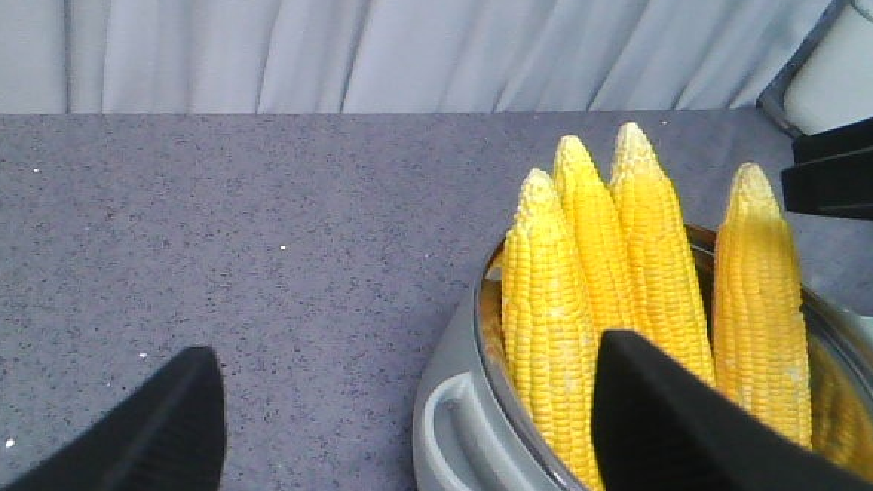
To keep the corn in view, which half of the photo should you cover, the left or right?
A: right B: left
B
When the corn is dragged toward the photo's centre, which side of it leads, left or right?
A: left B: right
A
